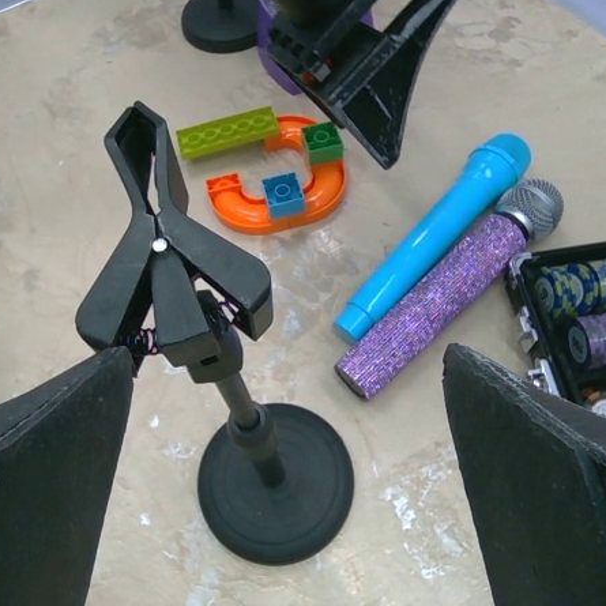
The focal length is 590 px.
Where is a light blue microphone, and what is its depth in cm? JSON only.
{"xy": [493, 170], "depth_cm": 49.6}
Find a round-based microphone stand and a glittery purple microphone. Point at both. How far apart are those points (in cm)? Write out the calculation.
Round-based microphone stand: at (221, 12), depth ≈ 66.7 cm
Glittery purple microphone: at (530, 207), depth ≈ 47.1 cm
Gap across the image ≈ 36.6 cm
Depth gap = 66.7 − 47.1 = 19.6 cm
Distance = √(gap across the image² + depth gap²) = √(36.6² + 19.6²) = 41.5 cm
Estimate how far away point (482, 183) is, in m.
0.49
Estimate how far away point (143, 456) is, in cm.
43.7
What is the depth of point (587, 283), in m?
0.43
